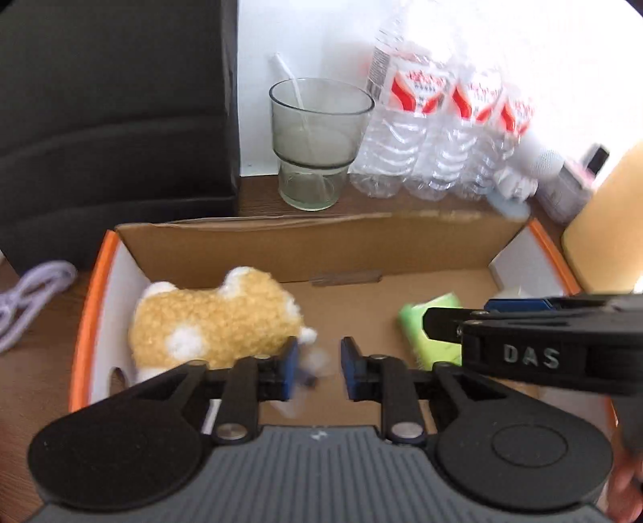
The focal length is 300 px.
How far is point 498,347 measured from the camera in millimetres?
96

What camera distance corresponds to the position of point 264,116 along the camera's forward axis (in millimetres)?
254

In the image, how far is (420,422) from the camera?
6.2 cm

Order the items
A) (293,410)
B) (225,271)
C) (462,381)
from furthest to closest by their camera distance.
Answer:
(225,271) → (293,410) → (462,381)

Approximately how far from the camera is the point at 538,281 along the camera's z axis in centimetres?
21.2

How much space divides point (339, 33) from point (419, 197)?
0.196 m

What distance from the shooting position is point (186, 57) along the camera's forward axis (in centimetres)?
11.0

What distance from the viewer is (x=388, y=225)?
0.194 metres

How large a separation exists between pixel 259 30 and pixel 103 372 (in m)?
0.269

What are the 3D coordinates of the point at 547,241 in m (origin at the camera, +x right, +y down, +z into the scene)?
(0.197, -0.024, 0.205)

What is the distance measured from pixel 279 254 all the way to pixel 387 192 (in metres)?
0.164

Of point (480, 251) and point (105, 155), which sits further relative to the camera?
point (480, 251)

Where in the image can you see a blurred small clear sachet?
[313, 362]

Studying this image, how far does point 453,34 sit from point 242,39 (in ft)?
0.596

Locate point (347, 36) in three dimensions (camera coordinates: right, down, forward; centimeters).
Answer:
(2.4, -20.5, 20.4)

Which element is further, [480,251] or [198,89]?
[480,251]

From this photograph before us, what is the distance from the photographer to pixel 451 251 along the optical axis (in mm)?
234

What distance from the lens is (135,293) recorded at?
0.170 meters
